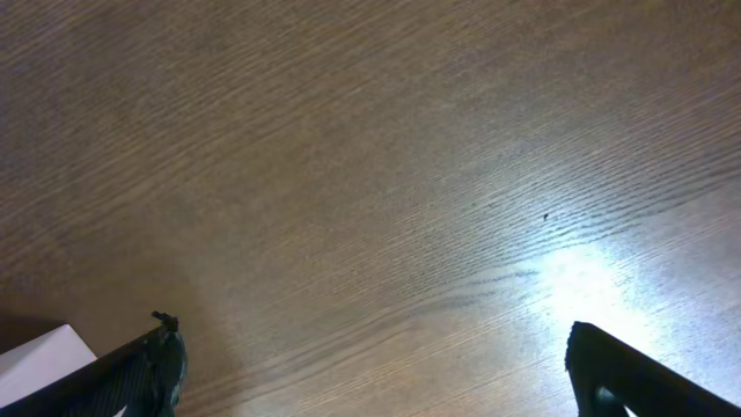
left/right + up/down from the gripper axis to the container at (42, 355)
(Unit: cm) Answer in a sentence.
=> Aligning the claw with the container at (42, 355) in the end effector's frame takes 21.3cm to the left and 11.8cm down.
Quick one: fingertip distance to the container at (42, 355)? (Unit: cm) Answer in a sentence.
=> The distance separating the container at (42, 355) from the fingertips is 26.7cm.
